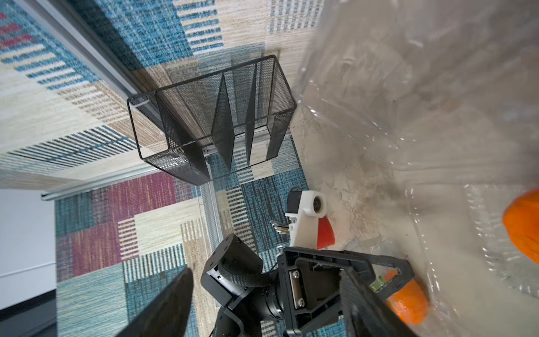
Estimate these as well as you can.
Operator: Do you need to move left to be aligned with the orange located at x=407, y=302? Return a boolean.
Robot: False
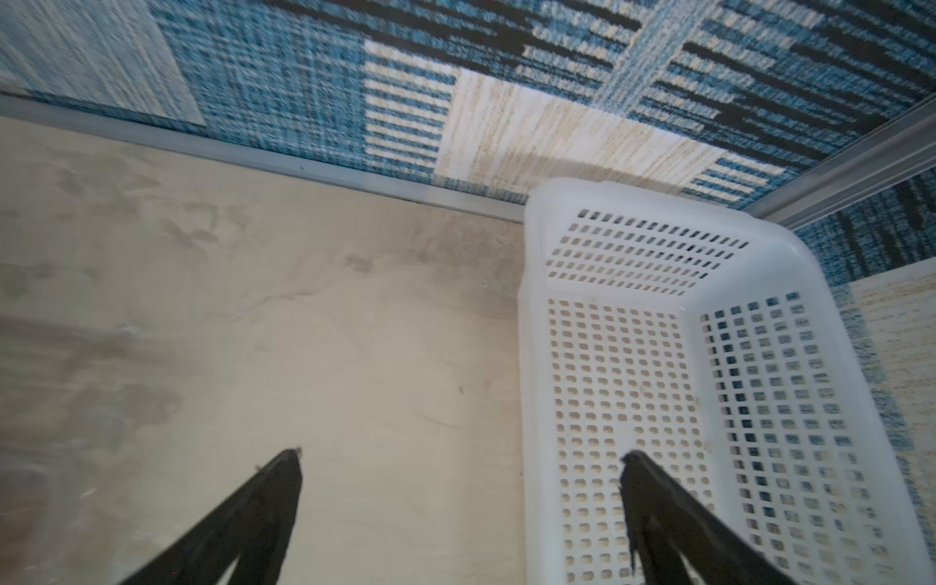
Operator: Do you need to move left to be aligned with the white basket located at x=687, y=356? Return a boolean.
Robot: False
